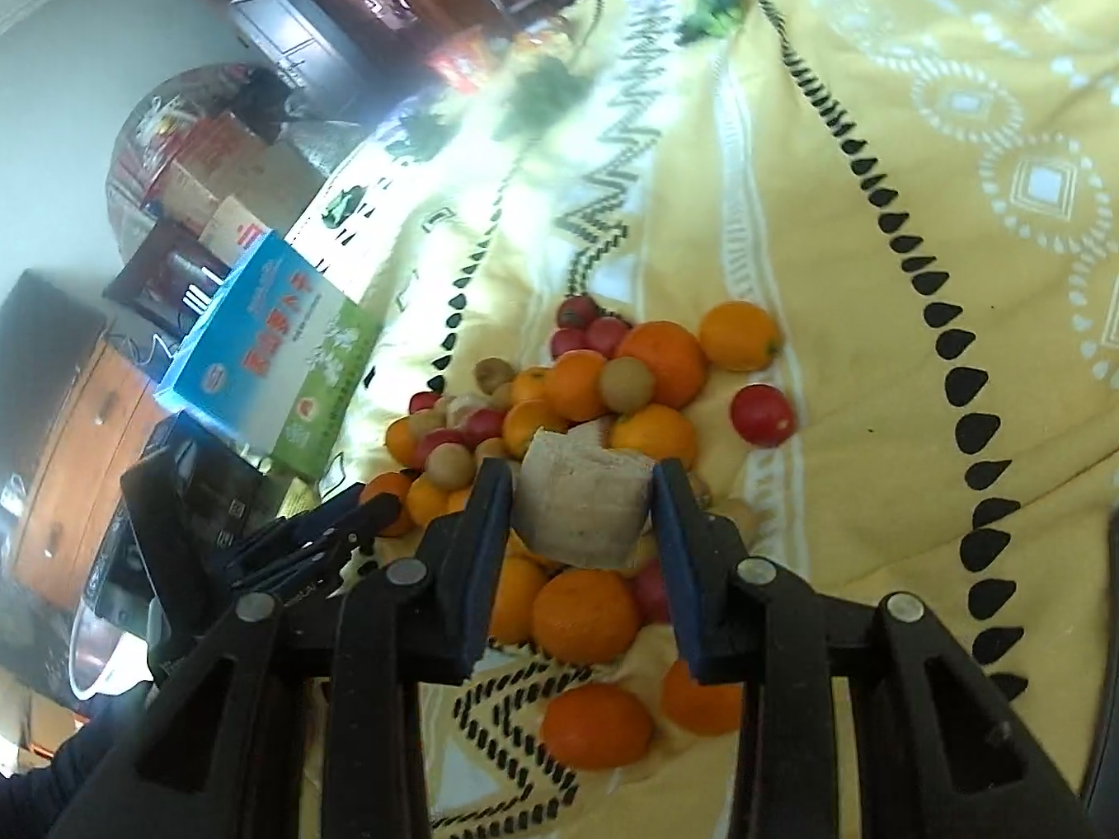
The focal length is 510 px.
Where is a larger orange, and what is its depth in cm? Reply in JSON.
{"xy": [661, 346], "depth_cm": 23.2}
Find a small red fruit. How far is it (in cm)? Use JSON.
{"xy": [762, 413], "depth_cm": 19.5}
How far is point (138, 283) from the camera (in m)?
1.377
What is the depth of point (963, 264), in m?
0.171
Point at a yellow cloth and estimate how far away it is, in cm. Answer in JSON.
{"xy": [973, 186], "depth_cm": 18.9}
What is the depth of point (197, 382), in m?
0.309
